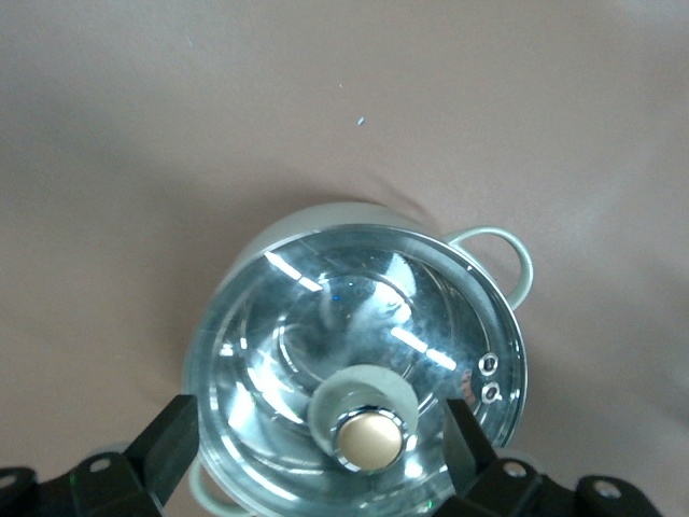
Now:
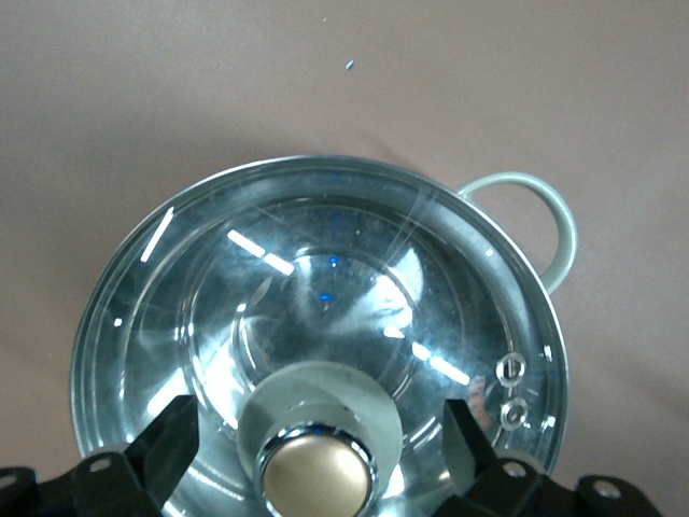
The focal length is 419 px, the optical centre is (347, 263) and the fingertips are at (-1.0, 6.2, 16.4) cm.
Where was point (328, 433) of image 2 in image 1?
[373, 410]
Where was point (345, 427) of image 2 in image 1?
[383, 406]
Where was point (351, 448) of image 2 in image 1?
[389, 419]
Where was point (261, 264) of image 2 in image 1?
[297, 286]
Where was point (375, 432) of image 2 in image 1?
[402, 408]
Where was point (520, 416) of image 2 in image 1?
[494, 393]
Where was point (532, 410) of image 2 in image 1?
[502, 388]
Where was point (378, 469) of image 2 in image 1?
[407, 430]
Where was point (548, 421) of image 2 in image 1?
[515, 393]
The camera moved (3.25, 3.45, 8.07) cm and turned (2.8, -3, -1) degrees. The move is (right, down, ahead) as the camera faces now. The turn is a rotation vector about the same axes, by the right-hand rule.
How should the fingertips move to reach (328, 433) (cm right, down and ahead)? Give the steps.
In image 1: (373, 410)
Lens distortion: small
With the camera's turn undone = (373, 410) rotated by (-2.8, 3, 1) degrees = (393, 435)
Parallax in x = 393 - 328 = 65 px
Pixels from centre = 393 - 347 = 46 px
Depth = (focal length * move right - pixels from centre * move ahead) / parallax = (419 * 3.25 - 46 * 8.07) / 65 = (1361.75 - 371.22) / 65 = 990.53 / 65 = 15.2 cm
Right of the camera = (x - centre x) * depth / focal length = (328 - 347) * 15.2 / 419 = -0.7 cm
Down from the camera = (y - centre y) * depth / focal length = (433 - 263) * 15.2 / 419 = 6.2 cm
Offset = (right, down, depth) - fingertips = (-0.7, 6.2, 15.2) - (-1.0, 6.2, 16.4) = (0.3, 0.0, -1.2) cm
Between the fingers? yes
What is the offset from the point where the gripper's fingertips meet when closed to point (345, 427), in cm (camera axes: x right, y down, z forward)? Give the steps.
In image 1: (383, 406)
Lens distortion: small
With the camera's turn undone = (383, 406) rotated by (-2.8, 3, 1) degrees = (403, 431)
Parallax in x = 403 - 345 = 58 px
Pixels from centre = 403 - 347 = 56 px
Depth = (focal length * move right - pixels from centre * move ahead) / parallax = (419 * 3.25 - 56 * 8.07) / 58 = (1361.75 - 451.92) / 58 = 909.83 / 58 = 15.7 cm
Right of the camera = (x - centre x) * depth / focal length = (345 - 347) * 15.7 / 419 = -0.1 cm
Down from the camera = (y - centre y) * depth / focal length = (427 - 263) * 15.7 / 419 = 6.1 cm
Offset = (right, down, depth) - fingertips = (-0.1, 6.1, 15.7) - (-1.0, 6.2, 16.4) = (0.9, -0.1, -0.7) cm
Between the fingers? yes
